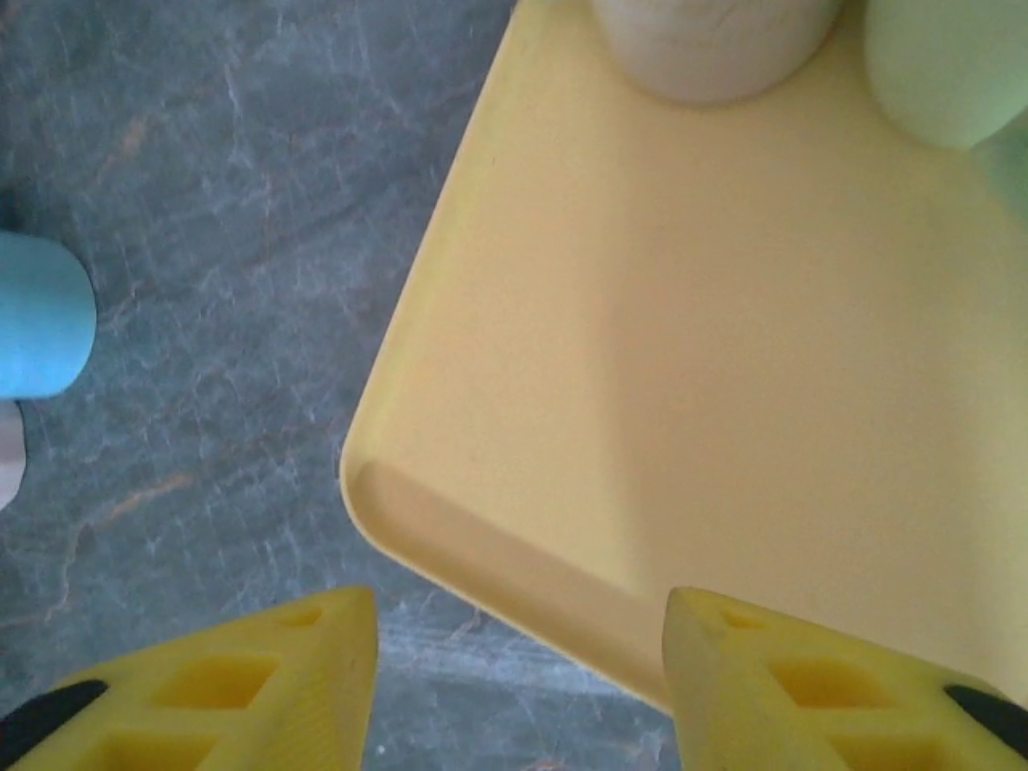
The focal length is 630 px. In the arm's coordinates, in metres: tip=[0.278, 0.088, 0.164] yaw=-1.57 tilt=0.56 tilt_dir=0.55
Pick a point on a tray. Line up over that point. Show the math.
Tray: at (643, 403)
Going straight down, the gripper lands at: (646, 482)
Offset right in the picture ≈ -0.001 m
Offset up in the picture ≈ 0.029 m
Picture right, in the arm's axes = (cos(yaw), sin(yaw)) = (cos(-1.57), sin(-1.57)) = (0.001, -1.000)
Picture up, in the arm's axes = (-sin(yaw), cos(yaw)) = (1.000, 0.001)
Move = offset right · picture right + offset up · picture up = -0.001 · (0.001, -1.000) + 0.029 · (1.000, 0.001) = (0.029, 0.001) m
Goal = tip + move = (0.278, 0.088) + (0.029, 0.001) = (0.307, 0.089) m
Length of the move = √(0.029² + 0.001²) = 0.029 m
Lined up to begin with (within 0.02 m)? 0.029 ≥ 0.02, so no
